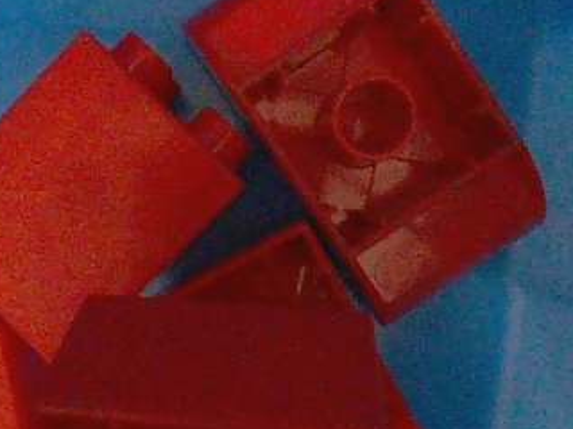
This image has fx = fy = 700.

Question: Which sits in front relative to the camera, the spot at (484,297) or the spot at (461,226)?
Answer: The spot at (461,226).

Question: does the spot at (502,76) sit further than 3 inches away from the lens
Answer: Yes.

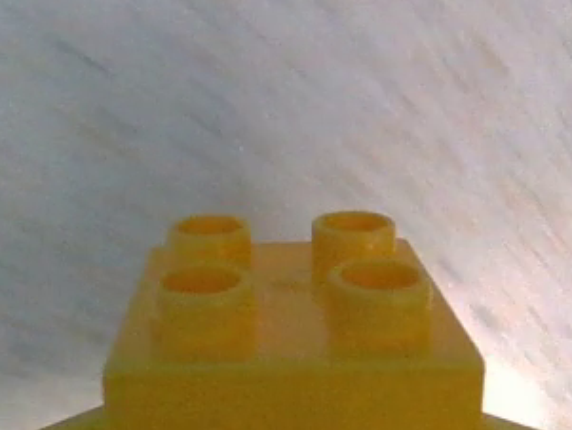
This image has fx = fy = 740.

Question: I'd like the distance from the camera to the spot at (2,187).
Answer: 4.4 inches.

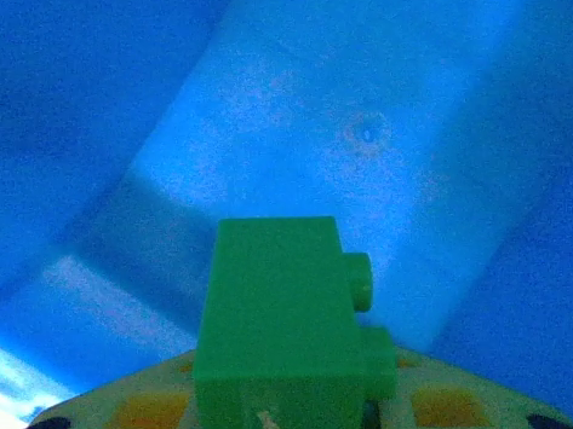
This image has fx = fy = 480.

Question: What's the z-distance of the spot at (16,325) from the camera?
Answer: 5.1 inches.

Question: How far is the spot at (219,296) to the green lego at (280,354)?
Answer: 0.5 inches.

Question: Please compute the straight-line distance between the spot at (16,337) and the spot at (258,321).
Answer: 3.9 inches.

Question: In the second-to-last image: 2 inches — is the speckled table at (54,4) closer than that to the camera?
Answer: No.

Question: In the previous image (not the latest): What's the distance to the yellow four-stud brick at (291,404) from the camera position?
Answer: 2.4 inches.

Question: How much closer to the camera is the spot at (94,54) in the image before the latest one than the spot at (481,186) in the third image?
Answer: 2.2 inches.

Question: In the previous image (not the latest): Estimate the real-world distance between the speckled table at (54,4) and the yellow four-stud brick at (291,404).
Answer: 3.0 inches.

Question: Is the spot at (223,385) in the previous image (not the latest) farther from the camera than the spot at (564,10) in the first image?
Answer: No.

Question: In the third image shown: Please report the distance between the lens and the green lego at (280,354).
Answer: 2.2 inches.

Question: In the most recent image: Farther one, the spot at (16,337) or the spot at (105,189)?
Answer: The spot at (105,189).

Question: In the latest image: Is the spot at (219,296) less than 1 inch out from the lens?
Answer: No.

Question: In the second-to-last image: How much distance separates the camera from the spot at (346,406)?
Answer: 2.5 inches.

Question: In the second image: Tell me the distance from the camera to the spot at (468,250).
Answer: 5.0 inches.

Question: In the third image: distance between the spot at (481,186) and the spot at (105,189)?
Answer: 5.1 inches.

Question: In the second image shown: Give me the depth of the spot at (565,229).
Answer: 5.1 inches.

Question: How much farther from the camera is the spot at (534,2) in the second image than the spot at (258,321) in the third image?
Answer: 2.5 inches.

